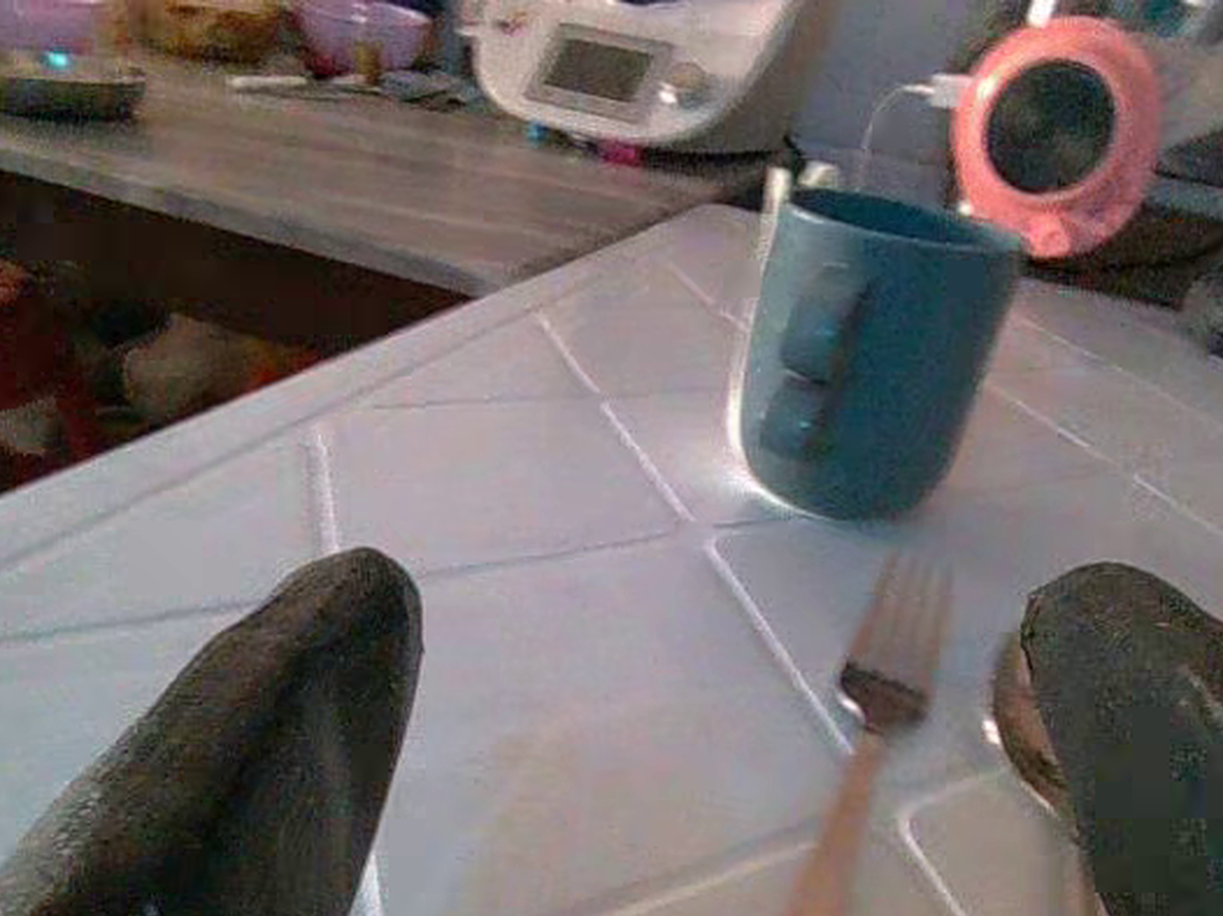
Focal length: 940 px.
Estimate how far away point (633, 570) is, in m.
0.245
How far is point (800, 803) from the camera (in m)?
0.181
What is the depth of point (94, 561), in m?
0.213
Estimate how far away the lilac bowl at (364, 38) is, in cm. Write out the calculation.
Real span: about 12.2 cm
Opposite edges: (305, 38), (424, 38)
Apparent span = 424 - 305 = 119 px
Depth = focal length * real span / apparent span = 940 * 12.2 / 119 = 96.4 cm
